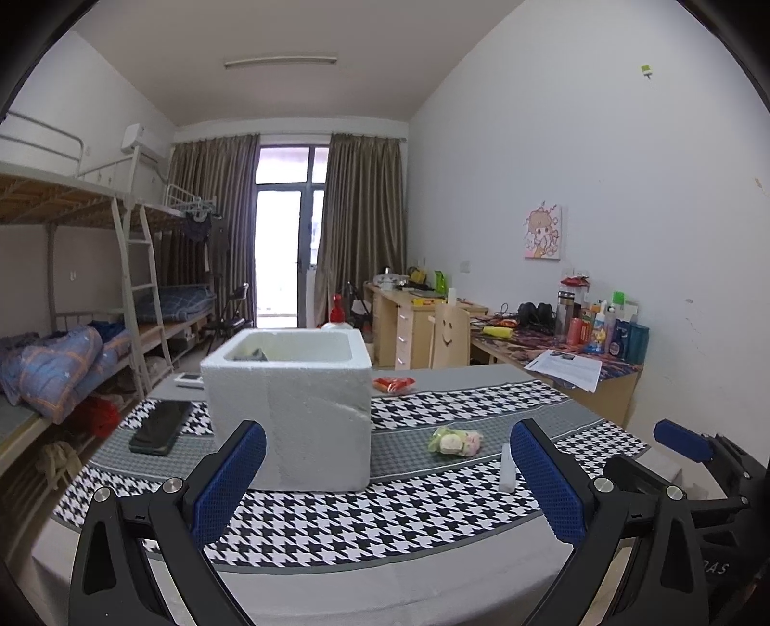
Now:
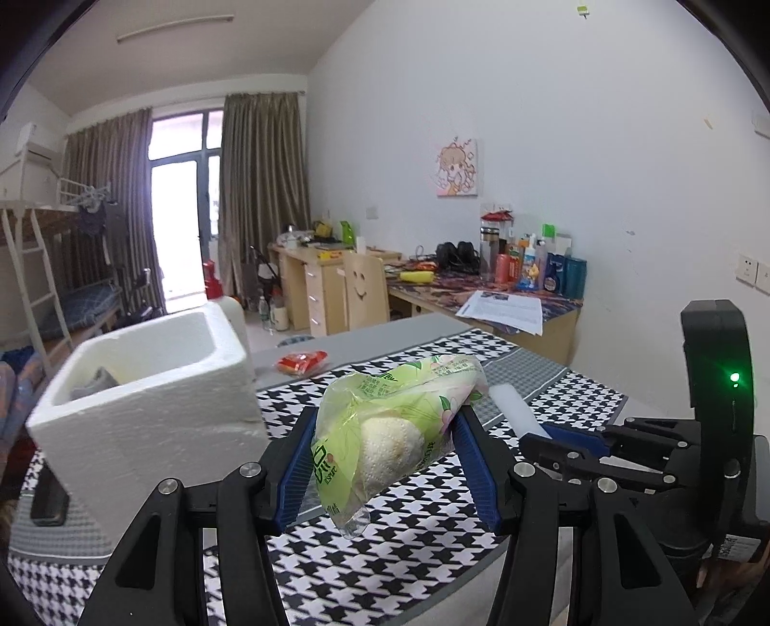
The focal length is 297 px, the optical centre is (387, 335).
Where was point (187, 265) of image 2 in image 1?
[283, 287]
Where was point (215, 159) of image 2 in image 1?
[320, 193]
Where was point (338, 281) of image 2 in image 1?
[427, 327]
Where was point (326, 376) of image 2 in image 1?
[411, 397]
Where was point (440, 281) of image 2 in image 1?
[517, 338]
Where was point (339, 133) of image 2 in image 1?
[438, 184]
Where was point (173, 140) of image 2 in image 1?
[279, 169]
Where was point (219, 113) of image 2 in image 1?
[325, 150]
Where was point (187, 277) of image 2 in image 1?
[282, 299]
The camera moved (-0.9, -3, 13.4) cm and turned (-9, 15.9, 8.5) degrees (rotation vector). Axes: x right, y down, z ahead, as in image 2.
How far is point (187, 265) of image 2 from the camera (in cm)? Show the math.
Same point in image 1: (283, 287)
Lens distortion: too large to triangulate
Estimated depth ~ 296.5 cm
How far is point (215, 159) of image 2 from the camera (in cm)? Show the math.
Same point in image 1: (320, 193)
Lens distortion: too large to triangulate
Estimated depth ~ 269.6 cm
